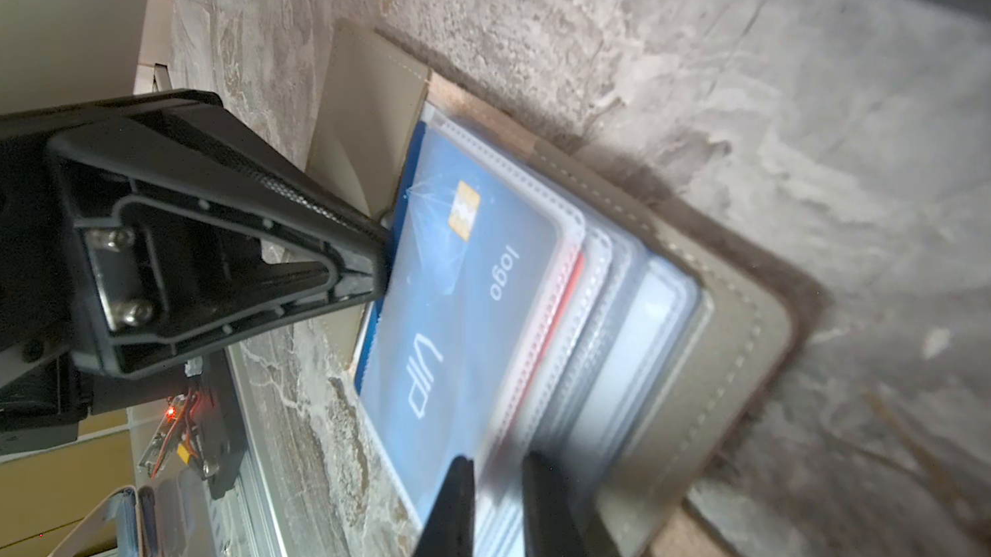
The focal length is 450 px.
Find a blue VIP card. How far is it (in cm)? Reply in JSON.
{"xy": [483, 241], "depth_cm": 9.7}
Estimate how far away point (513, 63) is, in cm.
10.9
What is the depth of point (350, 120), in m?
0.156
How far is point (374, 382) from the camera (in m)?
0.132
